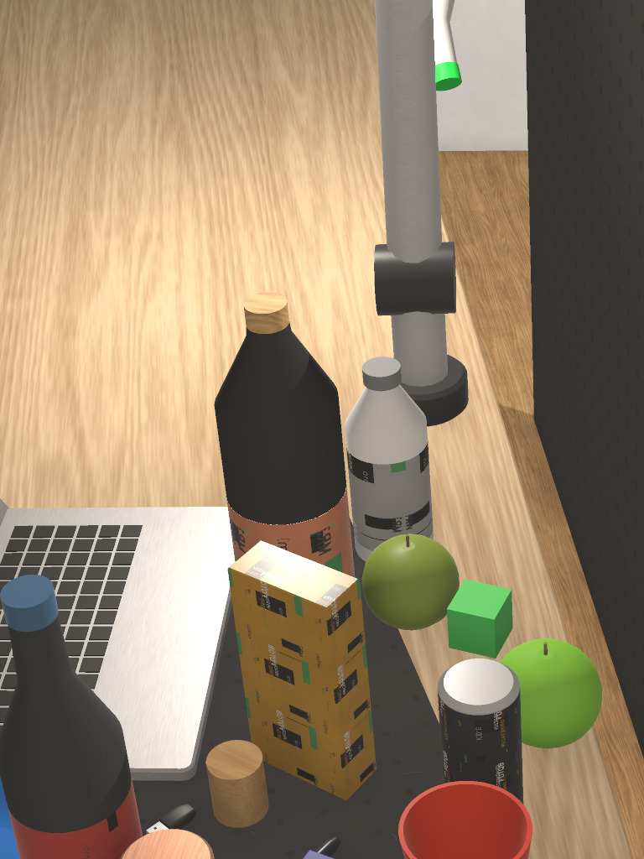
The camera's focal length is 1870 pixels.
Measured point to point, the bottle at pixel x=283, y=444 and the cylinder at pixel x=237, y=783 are 0.8ft apart.
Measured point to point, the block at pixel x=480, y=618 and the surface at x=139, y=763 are 0.9ft apart.
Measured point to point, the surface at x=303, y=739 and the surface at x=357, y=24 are 4.7ft apart.
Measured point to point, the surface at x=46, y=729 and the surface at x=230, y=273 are 3.2ft apart.
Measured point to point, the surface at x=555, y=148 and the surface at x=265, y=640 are 5.4ft apart.
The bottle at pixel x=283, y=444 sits 4.2ft from the camera.
